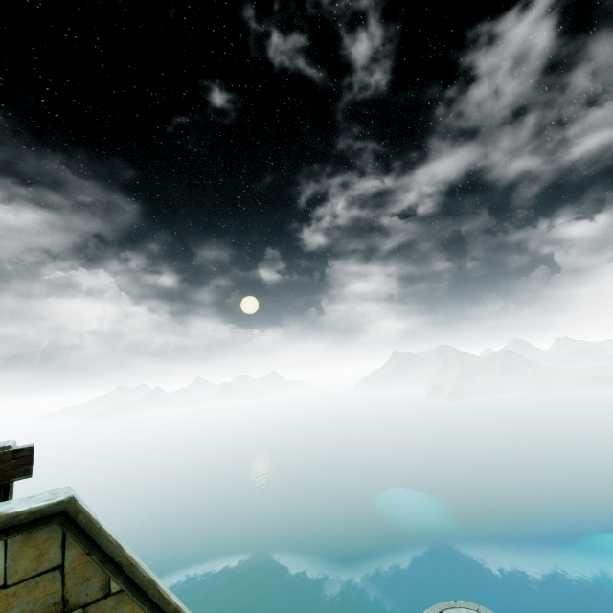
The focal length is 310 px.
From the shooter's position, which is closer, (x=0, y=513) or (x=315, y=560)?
(x=0, y=513)

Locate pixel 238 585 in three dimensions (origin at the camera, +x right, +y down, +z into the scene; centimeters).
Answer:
(-1511, 6246, 6856)

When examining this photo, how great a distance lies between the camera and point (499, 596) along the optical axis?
5516cm

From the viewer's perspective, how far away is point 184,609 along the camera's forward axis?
532 centimetres

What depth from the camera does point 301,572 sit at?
7288cm

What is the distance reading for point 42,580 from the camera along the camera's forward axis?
432cm

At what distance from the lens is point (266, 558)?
76750mm

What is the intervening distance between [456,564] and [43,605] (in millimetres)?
87307

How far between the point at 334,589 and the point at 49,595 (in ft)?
274

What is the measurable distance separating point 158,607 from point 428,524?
300 feet

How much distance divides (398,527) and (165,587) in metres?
91.5

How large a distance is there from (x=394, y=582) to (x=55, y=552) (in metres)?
85.5

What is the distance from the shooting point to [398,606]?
2282 inches

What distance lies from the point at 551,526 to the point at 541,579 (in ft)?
82.9

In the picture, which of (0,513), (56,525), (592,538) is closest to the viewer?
(0,513)

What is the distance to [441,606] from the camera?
26953 millimetres

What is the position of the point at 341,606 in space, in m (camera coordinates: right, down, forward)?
(7.00, 60.13, 61.38)

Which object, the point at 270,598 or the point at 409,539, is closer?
the point at 270,598

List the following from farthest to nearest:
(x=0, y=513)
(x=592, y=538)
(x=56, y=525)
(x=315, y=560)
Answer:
(x=315, y=560) > (x=592, y=538) > (x=56, y=525) > (x=0, y=513)

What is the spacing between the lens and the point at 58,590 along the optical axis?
4.40 m

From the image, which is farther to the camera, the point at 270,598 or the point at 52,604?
the point at 270,598

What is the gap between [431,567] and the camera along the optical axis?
6706 cm

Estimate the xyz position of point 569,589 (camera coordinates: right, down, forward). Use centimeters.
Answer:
(4560, 4909, 5316)
